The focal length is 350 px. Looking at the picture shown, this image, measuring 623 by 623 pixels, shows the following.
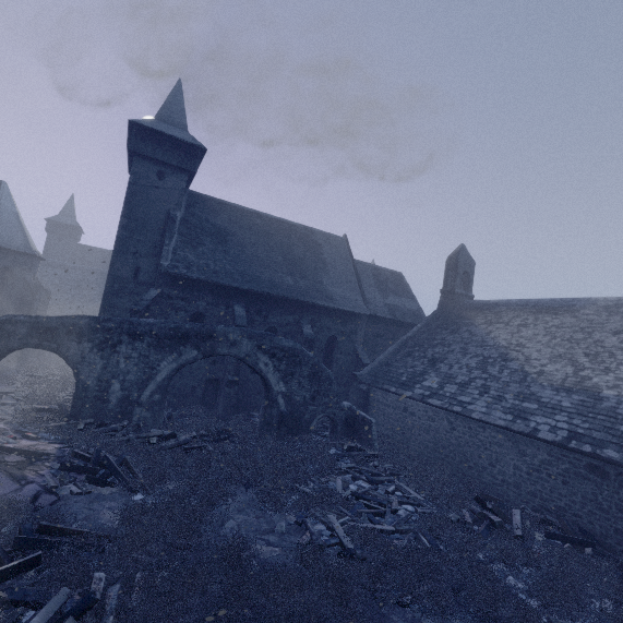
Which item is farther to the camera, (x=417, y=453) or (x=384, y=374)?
(x=384, y=374)

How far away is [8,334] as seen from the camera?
12.5m

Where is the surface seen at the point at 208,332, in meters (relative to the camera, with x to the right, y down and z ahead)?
(-4.45, 0.88, 15.14)

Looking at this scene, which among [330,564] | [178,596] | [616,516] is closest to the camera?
[178,596]

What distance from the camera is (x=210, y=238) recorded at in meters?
21.0

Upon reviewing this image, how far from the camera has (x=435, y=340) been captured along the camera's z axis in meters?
21.3

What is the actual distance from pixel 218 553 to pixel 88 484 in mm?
4877

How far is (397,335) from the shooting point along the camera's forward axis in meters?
25.8

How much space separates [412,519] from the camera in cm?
1074

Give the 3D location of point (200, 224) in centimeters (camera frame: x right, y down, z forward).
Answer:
(-686, -541, 2134)

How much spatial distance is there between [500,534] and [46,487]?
12.5 m

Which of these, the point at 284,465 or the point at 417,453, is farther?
the point at 417,453

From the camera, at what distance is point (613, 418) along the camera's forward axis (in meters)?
11.5

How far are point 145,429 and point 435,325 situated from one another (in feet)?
57.8

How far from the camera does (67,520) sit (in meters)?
7.94

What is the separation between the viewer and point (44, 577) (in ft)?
19.9

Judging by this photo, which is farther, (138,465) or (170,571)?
(138,465)

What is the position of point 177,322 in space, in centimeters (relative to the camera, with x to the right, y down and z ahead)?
(-575, 45, 1494)

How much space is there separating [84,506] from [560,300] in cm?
2179

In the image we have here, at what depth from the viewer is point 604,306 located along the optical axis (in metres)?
16.5

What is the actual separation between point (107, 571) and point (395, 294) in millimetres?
24440

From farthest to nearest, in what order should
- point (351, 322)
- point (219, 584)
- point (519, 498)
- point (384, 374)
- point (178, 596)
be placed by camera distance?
point (351, 322) → point (384, 374) → point (519, 498) → point (219, 584) → point (178, 596)

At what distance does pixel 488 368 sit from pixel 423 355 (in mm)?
4275
